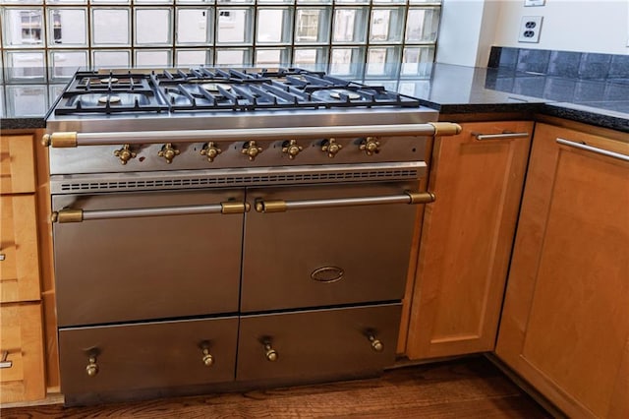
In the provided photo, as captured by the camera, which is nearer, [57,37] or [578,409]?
[578,409]

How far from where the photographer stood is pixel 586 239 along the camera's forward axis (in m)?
1.43

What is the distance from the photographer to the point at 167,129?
50.1 inches

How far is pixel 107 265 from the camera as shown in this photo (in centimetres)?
137

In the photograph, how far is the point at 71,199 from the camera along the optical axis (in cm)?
129

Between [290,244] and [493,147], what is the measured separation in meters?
0.58

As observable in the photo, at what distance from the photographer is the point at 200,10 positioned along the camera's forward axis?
80.5 inches

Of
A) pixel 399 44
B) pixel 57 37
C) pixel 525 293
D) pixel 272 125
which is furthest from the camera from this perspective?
pixel 399 44

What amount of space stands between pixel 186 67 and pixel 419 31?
931 mm

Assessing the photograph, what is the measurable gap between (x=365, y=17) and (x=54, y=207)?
54.7 inches

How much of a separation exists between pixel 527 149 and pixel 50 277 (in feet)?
3.95

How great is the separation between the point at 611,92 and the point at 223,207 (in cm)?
118

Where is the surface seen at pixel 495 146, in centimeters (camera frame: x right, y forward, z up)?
(46, 156, 16)

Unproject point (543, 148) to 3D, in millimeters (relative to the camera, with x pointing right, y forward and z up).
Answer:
(573, 1528, 153)

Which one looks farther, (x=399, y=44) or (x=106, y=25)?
(x=399, y=44)

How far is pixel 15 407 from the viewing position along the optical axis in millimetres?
1521

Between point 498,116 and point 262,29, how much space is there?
0.96 metres

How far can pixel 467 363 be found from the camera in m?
1.88

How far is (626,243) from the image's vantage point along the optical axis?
1.33 m

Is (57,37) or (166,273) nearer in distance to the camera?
(166,273)

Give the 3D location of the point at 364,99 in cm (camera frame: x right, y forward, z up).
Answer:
(12, 152, 27)

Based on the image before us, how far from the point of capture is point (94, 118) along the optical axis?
1239 mm

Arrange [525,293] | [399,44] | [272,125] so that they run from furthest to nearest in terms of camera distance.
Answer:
1. [399,44]
2. [525,293]
3. [272,125]
